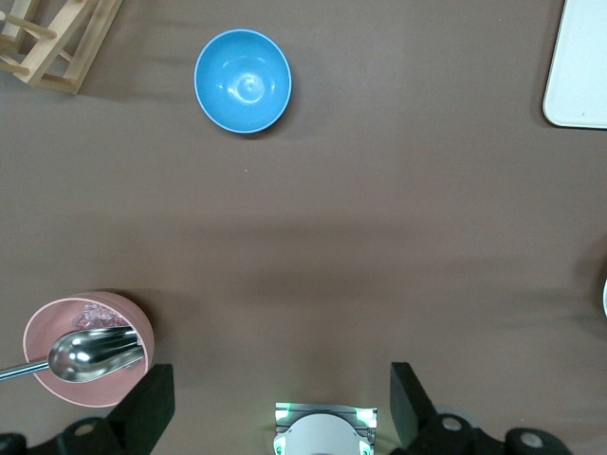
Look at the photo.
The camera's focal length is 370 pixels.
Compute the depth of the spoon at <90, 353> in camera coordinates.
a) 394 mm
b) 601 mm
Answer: b
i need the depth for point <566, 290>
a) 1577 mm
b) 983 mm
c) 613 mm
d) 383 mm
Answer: c
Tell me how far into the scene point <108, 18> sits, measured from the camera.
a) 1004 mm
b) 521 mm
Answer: b
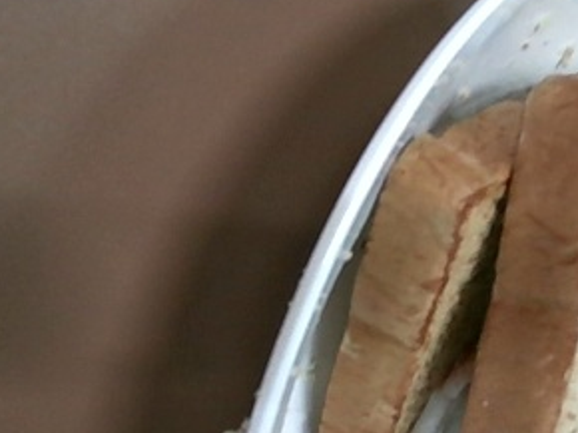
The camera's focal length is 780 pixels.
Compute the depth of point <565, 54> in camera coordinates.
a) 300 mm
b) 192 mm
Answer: b
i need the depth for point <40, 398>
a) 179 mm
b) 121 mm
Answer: b
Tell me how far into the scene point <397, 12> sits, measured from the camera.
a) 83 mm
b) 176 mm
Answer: b
